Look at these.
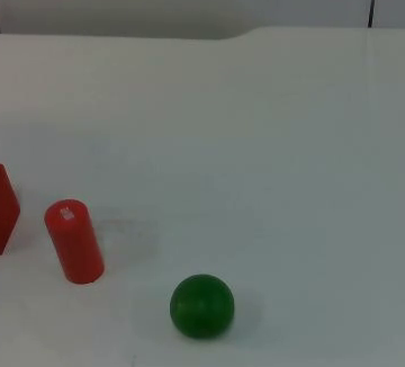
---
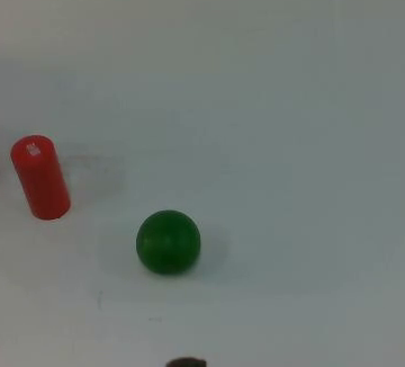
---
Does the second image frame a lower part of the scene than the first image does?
yes
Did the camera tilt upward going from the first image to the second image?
no
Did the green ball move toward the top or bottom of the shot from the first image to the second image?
top
